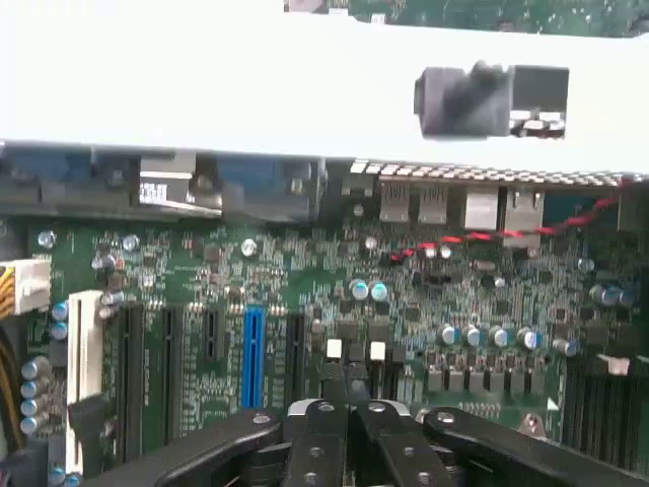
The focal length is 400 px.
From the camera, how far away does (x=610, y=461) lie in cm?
20.8

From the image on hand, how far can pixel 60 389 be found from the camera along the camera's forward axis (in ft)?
0.663

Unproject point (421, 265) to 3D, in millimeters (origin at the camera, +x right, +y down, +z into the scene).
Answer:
(49, 8, 200)

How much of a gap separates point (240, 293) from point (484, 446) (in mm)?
139

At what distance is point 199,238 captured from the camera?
20.0cm

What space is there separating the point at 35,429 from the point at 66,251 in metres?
0.090

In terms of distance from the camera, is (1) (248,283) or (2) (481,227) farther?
(1) (248,283)

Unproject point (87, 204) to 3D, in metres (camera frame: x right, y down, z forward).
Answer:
(-0.113, -0.021, 0.190)

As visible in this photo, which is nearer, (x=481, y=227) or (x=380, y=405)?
(x=380, y=405)

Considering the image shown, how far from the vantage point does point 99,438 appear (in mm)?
190

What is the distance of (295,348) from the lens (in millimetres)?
197

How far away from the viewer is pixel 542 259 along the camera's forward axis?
0.670 ft

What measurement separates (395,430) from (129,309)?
0.150 meters

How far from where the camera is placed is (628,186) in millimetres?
164

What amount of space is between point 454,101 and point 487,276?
0.172m

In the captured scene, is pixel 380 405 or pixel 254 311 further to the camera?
pixel 254 311

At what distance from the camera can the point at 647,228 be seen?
0.182m

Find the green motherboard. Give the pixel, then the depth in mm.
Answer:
(305,294), 203 mm
